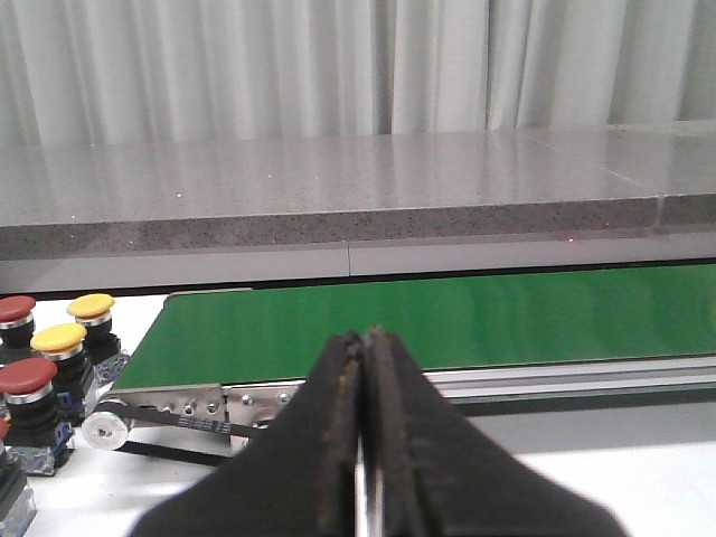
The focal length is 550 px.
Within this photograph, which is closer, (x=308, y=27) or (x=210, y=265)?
(x=210, y=265)

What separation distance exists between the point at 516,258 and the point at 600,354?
1.038 ft

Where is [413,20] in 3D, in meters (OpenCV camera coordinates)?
(0.101, -0.413, 1.020)

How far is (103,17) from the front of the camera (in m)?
1.006

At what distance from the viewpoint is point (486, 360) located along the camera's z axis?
0.375m

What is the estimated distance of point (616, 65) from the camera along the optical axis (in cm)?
107.5

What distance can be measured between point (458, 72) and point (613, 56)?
0.301 m

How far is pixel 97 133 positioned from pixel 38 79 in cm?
13.9

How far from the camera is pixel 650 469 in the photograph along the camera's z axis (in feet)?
1.210

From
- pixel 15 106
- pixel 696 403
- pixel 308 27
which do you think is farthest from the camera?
pixel 15 106

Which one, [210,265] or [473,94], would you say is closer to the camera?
[210,265]

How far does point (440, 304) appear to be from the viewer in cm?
46.0

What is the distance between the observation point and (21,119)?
1097mm

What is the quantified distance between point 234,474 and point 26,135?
1256 millimetres

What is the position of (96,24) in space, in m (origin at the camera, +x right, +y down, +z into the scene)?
(-0.479, -0.401, 1.010)

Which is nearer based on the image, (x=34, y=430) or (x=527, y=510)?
(x=527, y=510)

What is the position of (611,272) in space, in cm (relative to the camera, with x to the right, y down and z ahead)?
(23.0, 2.6, 50.4)

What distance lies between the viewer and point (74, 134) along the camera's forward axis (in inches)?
43.54

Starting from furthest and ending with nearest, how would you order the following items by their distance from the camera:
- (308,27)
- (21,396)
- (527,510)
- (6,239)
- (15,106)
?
1. (15,106)
2. (308,27)
3. (6,239)
4. (21,396)
5. (527,510)

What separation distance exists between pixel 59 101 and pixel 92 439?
36.93 inches

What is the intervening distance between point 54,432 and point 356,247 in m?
0.375

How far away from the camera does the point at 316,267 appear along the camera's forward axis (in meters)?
0.681

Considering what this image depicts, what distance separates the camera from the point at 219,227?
0.648 m
